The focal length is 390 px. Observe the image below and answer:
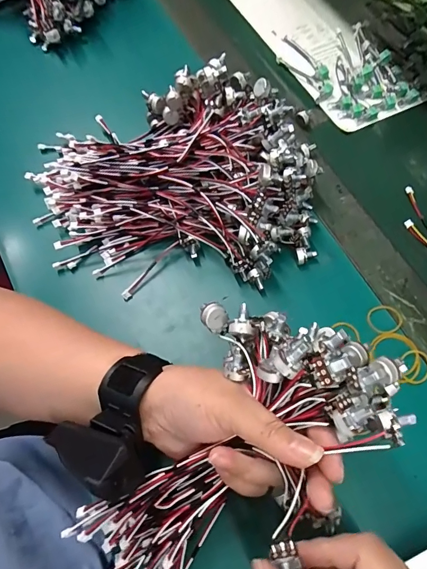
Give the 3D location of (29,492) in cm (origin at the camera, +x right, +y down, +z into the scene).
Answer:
(-13.5, 15.4, 27.9)

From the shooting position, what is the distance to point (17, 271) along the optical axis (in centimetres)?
40.8

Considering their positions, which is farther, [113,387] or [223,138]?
[223,138]

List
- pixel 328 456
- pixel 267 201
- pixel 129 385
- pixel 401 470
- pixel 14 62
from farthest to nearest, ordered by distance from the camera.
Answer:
pixel 14 62, pixel 267 201, pixel 401 470, pixel 129 385, pixel 328 456

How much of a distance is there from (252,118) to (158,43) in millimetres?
255

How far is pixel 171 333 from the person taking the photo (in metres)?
0.36

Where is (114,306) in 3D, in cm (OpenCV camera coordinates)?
(-9.5, 2.4, 38.5)

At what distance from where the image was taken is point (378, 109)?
47.4 centimetres

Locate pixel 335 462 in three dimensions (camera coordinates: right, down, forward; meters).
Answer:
(0.065, 0.095, 0.190)

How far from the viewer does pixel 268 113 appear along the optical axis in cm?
36.6

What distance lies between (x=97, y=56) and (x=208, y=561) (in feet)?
1.87

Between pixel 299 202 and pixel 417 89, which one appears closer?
pixel 299 202

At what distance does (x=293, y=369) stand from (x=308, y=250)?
0.20m

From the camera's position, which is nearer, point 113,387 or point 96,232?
point 113,387

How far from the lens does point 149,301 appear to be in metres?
0.38

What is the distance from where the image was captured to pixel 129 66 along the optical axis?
1.729ft

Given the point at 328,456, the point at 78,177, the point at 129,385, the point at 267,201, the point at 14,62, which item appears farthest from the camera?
the point at 14,62

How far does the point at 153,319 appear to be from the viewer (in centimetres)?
37.0

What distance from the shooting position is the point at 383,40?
0.52 m

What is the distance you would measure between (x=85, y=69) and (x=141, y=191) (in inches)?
8.91

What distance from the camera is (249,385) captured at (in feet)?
0.77

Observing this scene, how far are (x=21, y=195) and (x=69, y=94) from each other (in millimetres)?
145

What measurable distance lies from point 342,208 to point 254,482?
0.29 meters
